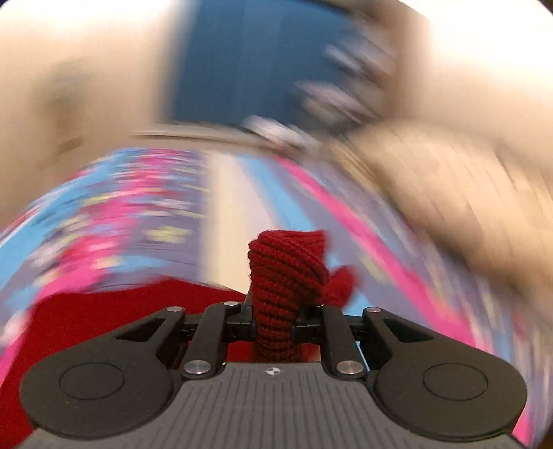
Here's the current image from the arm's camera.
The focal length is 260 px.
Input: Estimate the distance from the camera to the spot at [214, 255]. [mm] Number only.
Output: 522
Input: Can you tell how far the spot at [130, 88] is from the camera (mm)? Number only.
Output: 1519
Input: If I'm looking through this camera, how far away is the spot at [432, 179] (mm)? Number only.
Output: 896
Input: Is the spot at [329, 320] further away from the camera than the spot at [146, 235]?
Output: no
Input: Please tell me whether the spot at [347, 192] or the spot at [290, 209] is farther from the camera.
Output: spot at [347, 192]
